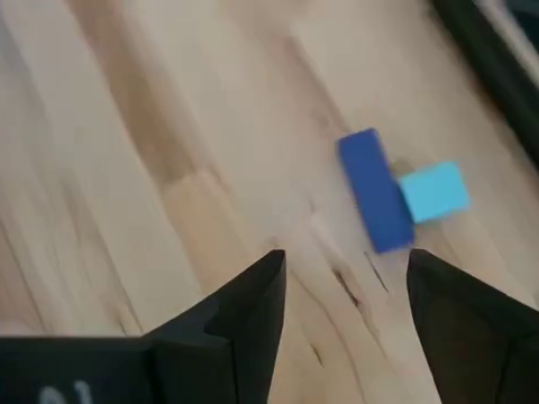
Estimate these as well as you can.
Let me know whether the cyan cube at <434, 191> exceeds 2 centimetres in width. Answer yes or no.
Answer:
yes
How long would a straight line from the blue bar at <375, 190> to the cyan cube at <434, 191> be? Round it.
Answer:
About 4 centimetres apart.
